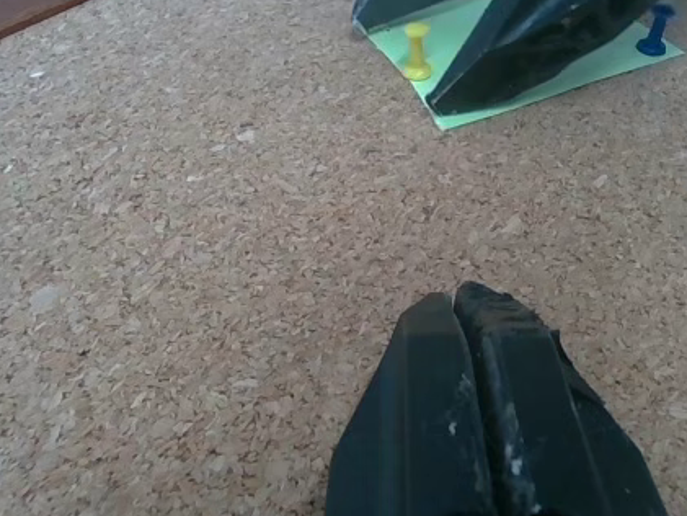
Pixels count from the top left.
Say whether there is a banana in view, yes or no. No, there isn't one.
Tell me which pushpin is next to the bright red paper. The paper is light green, not red, and it has a yellow pushpin and a blue one.
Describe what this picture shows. A speckled tan cork surface with black gripper fingers in view, and a light green piece of paper near the top with a yellow pushpin and a blue pushpin.
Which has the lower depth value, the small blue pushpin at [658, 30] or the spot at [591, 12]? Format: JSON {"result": "spot at [591, 12]"}
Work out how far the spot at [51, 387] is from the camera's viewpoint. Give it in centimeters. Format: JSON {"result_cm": 10.2}
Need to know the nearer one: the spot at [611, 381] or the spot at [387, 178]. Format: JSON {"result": "spot at [611, 381]"}
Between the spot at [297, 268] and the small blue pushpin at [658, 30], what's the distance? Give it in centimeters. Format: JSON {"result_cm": 12.1}
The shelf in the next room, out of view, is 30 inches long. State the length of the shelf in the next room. 30 inches
